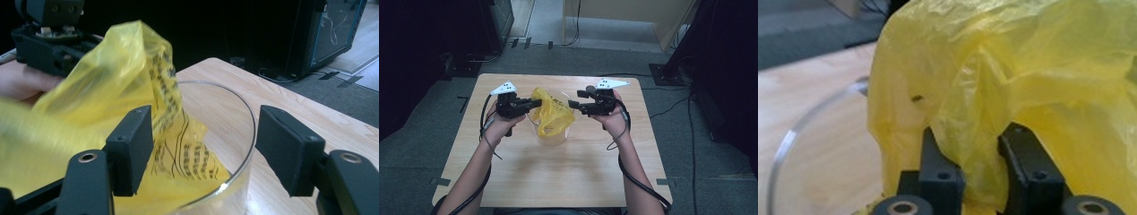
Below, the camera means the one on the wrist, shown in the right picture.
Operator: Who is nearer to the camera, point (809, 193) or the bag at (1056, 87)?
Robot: The bag at (1056, 87)
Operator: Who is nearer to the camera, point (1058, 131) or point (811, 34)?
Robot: Point (1058, 131)
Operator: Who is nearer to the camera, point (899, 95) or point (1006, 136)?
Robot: Point (1006, 136)
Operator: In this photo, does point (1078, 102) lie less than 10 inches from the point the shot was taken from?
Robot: Yes
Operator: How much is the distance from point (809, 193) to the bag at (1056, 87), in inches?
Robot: About 10.2 inches
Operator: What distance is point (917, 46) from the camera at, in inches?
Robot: About 4.5 inches
